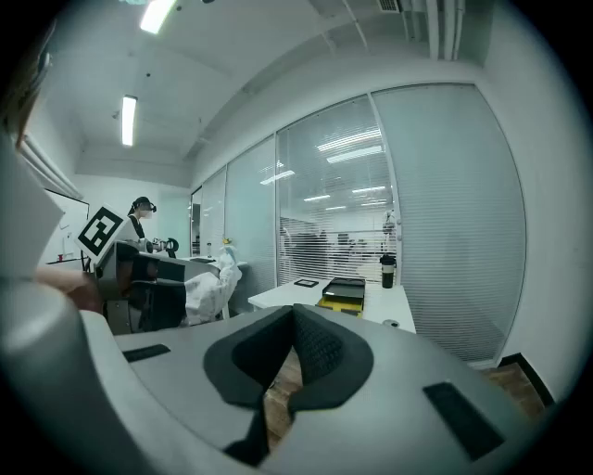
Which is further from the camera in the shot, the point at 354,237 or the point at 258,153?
the point at 258,153

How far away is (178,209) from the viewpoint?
303.0 cm

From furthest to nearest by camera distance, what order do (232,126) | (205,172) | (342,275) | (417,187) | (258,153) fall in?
(205,172) → (232,126) → (258,153) → (342,275) → (417,187)

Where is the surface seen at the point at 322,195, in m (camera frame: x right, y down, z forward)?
(0.227, -0.341, 1.167)

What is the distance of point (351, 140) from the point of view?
1006 mm

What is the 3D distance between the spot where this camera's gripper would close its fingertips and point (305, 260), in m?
1.168

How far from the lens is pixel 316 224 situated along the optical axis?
1.202 metres

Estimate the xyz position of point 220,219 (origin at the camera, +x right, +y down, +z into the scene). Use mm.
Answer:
(-1249, -256, 2145)

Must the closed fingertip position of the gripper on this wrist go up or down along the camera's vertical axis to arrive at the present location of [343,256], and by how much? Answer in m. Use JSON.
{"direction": "down", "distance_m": 0.117}

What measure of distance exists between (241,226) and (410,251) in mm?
1833

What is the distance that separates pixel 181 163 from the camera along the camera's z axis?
307.8 cm

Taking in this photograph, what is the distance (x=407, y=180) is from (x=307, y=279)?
106.4 cm

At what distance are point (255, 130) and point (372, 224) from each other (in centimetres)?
200.8

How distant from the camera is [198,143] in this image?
2.819m

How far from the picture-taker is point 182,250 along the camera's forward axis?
3097 mm

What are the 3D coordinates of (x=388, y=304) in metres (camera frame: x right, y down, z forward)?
(0.454, 0.344, 0.575)

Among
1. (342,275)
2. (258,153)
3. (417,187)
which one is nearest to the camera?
(417,187)

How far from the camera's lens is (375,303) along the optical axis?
0.610 meters

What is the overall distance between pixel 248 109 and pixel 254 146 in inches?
37.41

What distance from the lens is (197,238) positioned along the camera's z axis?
9.971 feet

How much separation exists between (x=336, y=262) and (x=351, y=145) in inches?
38.62

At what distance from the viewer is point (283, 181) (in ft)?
4.624

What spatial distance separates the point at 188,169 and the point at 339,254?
4610 mm

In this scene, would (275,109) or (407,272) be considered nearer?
(407,272)

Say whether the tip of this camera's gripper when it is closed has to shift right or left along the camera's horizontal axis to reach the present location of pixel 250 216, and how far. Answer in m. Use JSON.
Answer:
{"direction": "left", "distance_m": 0.567}

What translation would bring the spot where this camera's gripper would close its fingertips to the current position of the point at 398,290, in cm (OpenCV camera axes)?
(63.1, 28.8, 60.3)

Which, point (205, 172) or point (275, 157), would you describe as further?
point (205, 172)
